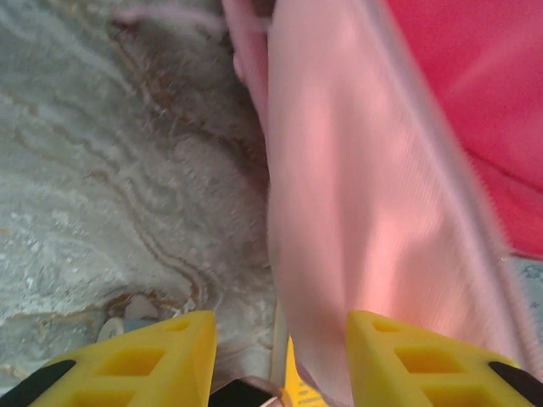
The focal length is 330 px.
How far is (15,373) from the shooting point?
0.566 feet

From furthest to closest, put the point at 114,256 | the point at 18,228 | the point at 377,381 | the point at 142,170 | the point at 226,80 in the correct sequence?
the point at 226,80
the point at 142,170
the point at 114,256
the point at 18,228
the point at 377,381

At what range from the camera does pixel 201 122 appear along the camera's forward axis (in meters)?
0.269

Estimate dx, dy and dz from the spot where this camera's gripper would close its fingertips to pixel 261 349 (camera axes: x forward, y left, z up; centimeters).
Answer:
(18.6, 1.3, -8.7)

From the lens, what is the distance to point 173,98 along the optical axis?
25.4 cm

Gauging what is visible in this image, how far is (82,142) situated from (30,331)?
0.369 ft

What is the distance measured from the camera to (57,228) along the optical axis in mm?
193

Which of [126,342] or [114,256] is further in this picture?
[114,256]

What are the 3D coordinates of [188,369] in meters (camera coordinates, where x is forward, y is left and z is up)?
(0.070, 0.018, -0.035)

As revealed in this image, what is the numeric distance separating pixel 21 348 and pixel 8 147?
10.9 centimetres

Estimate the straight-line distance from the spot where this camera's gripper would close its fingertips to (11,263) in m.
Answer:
0.166

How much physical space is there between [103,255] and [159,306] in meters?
0.051

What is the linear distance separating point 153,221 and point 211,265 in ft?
0.185

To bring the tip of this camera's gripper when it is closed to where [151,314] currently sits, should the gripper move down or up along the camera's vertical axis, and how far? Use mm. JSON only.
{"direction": "down", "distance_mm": 39}

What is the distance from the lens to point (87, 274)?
201 mm

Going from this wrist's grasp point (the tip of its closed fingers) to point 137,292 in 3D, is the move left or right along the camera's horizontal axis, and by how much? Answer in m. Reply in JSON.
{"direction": "left", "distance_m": 0.093}

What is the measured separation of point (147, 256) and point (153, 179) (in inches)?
2.14

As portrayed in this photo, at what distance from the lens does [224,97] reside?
28.8 centimetres

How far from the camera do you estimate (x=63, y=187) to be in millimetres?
198

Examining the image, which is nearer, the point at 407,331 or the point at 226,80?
the point at 407,331

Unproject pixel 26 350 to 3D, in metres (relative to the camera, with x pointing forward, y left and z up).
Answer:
(0.176, 0.133, -0.079)

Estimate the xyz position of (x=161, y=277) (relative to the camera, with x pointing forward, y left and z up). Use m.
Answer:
(0.231, 0.079, -0.051)

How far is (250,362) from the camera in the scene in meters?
0.270

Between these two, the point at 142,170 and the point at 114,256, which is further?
the point at 142,170

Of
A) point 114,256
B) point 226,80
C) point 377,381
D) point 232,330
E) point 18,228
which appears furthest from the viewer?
point 226,80

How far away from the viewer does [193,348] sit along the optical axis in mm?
72
